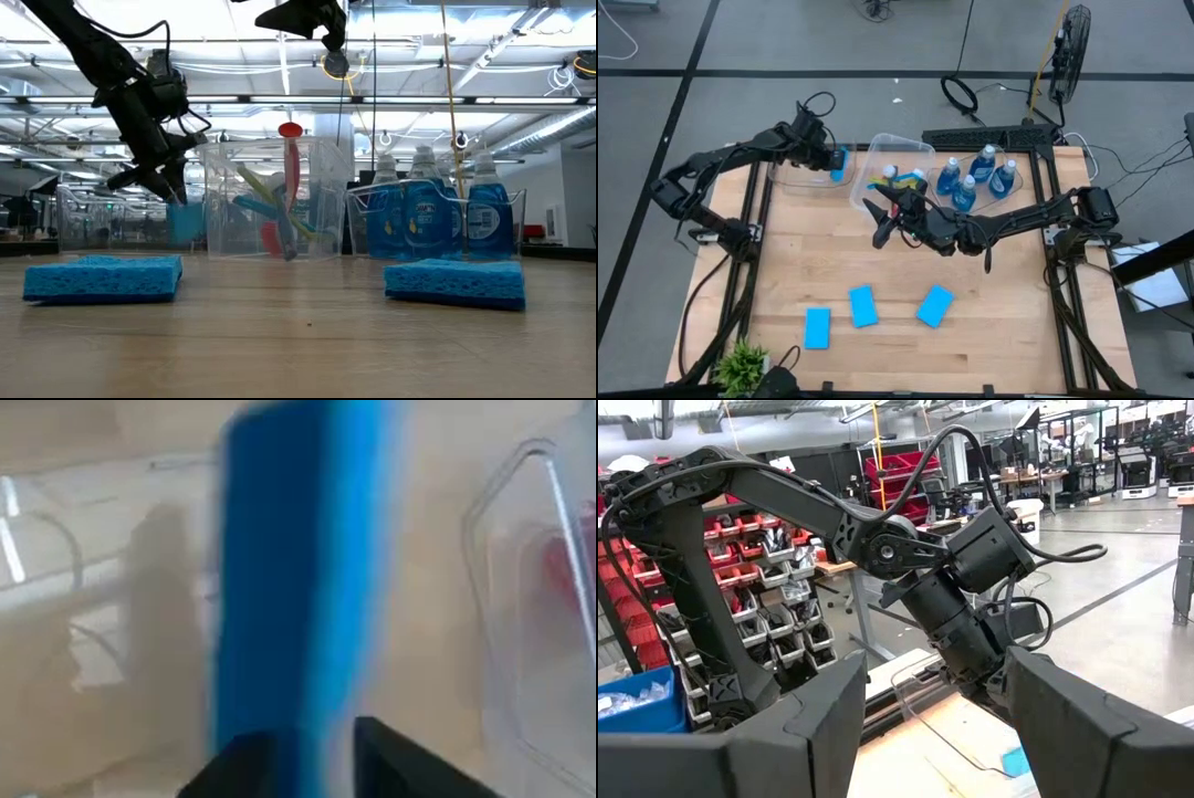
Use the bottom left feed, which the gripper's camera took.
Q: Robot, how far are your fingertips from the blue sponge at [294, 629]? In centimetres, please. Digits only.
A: 2.3
